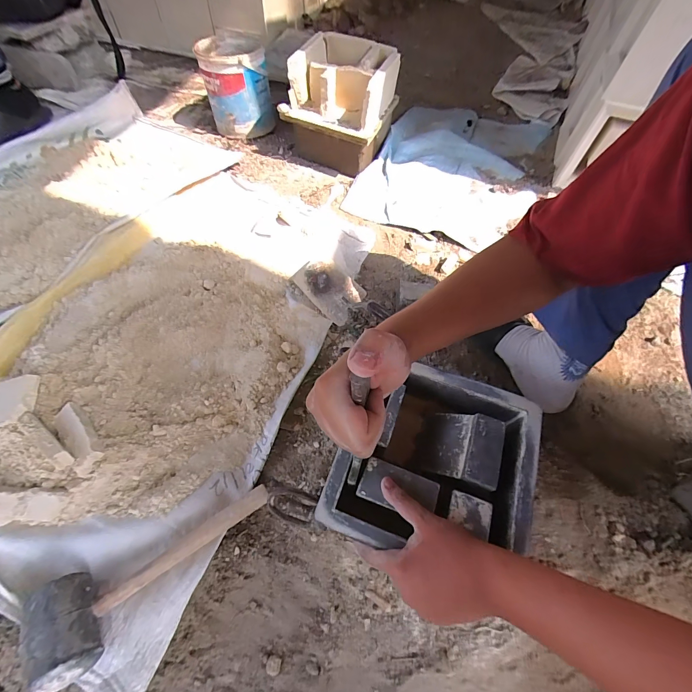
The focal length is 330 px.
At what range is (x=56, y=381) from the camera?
1.657ft

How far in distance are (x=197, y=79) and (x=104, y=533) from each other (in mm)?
1361

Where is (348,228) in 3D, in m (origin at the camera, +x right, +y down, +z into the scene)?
(0.005, -0.284, 0.790)

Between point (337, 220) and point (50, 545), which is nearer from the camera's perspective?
point (50, 545)

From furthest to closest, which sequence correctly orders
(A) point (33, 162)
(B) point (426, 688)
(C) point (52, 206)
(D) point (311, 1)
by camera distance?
(D) point (311, 1), (A) point (33, 162), (C) point (52, 206), (B) point (426, 688)

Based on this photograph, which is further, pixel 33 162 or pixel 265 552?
pixel 33 162

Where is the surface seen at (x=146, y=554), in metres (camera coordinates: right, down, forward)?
(-0.267, 0.279, 0.446)

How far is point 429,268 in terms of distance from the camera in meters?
0.753

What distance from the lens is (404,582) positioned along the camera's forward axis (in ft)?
1.124

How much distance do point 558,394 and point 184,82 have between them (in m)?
1.467

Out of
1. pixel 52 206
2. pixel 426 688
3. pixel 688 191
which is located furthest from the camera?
pixel 52 206

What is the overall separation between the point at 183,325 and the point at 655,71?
41.23 inches

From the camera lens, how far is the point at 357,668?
16.52 inches

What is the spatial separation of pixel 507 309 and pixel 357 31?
1722 millimetres

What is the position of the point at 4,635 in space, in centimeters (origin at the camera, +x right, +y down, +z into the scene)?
(-41.6, 35.3, 40.9)

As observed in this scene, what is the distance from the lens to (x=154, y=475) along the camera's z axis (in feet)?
1.627

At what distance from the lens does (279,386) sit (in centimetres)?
58.6

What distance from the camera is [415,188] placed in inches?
34.93

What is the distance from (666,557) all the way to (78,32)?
1.768m

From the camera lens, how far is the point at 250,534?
0.476 meters

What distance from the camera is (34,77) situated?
992 millimetres

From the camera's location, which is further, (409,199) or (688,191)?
(409,199)

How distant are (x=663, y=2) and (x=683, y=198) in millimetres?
725
